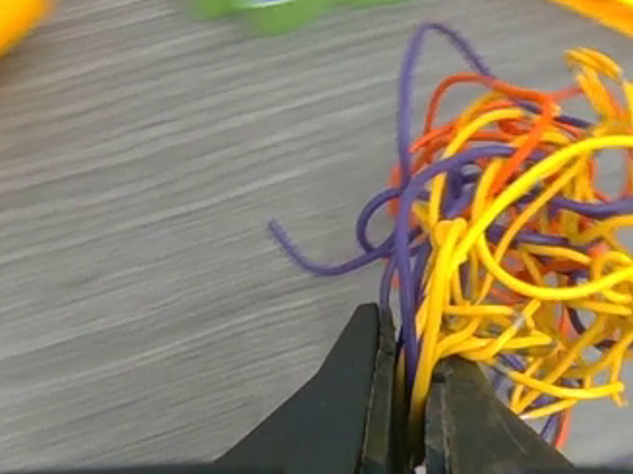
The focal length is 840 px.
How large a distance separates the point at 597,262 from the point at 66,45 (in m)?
0.179

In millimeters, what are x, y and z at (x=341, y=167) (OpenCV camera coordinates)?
(8, -21, 249)

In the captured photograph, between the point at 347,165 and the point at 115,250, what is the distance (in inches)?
2.75

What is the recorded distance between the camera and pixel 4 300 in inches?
9.42

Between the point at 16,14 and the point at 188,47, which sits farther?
the point at 188,47

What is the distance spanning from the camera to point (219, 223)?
24.5 centimetres

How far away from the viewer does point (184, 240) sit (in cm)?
24.4

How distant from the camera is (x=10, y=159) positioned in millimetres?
250

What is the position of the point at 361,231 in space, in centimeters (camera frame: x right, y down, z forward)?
(1.4, -0.2, 24.0)

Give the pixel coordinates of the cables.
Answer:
(581,248)

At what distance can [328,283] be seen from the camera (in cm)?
24.0

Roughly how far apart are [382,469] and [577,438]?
6.17 inches

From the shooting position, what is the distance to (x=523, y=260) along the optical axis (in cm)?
15.0

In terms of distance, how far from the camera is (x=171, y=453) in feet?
0.749

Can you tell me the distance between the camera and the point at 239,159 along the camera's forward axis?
25.0cm

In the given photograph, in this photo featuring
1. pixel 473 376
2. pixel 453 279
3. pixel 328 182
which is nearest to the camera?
pixel 473 376

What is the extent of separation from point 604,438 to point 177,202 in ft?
0.456

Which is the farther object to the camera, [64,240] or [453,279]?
[64,240]
